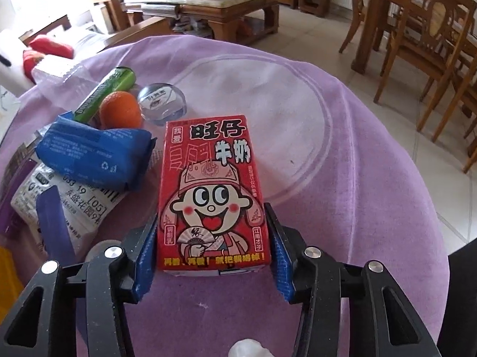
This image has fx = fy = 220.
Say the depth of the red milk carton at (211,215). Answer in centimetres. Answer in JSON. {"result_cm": 9.6}
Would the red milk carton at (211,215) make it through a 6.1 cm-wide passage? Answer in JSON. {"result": true}
